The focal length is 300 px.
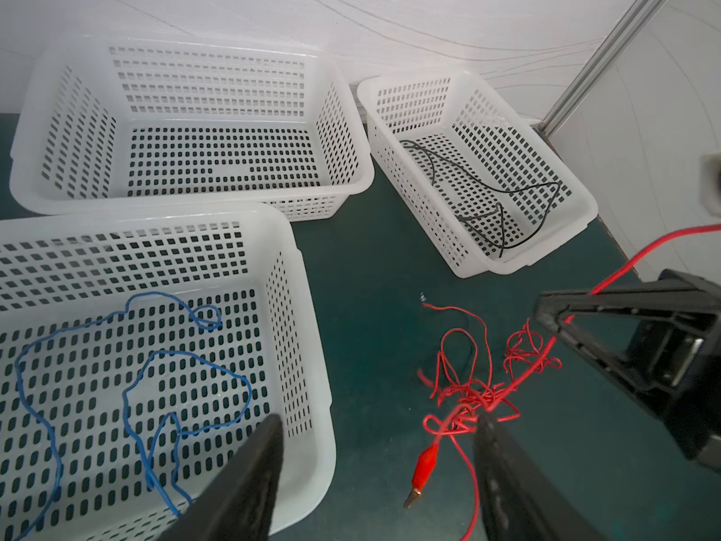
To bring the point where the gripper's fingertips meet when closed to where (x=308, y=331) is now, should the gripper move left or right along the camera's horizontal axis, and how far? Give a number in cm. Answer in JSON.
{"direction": "left", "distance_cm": 5.0}

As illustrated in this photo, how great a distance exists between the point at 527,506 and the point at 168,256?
36.1 cm

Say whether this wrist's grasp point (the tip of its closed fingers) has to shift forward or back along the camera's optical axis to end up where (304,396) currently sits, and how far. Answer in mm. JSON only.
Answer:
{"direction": "forward", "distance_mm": 173}

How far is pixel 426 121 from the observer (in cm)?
57.8

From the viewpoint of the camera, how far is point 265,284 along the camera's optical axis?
375 millimetres

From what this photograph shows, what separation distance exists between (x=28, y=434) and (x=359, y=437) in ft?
0.985

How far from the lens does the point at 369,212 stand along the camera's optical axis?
0.481 meters

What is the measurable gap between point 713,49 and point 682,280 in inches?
22.82

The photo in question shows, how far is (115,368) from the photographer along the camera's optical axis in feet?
1.062

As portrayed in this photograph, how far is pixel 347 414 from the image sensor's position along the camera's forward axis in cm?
35.1

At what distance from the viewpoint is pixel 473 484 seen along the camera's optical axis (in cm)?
34.5

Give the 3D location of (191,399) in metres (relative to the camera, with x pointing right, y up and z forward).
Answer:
(-0.171, -0.123, 0.324)

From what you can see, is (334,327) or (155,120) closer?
(334,327)

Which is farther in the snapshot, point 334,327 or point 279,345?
point 334,327

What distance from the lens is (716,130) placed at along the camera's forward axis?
0.457 metres

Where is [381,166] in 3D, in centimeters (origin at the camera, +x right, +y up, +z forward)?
(3.7, 16.8, 51.8)

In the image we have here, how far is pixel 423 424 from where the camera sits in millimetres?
360

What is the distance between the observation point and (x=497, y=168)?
548mm

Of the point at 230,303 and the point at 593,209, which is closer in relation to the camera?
the point at 230,303

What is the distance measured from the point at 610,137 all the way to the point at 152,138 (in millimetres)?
852

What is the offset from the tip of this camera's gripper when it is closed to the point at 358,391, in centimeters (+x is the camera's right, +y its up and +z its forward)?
(-0.5, -8.5, 26.8)

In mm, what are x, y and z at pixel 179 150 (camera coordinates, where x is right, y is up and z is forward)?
(-263, 164, 453)

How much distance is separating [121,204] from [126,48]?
0.251 meters

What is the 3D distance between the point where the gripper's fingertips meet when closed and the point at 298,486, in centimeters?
18.1

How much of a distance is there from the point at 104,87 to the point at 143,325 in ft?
1.019
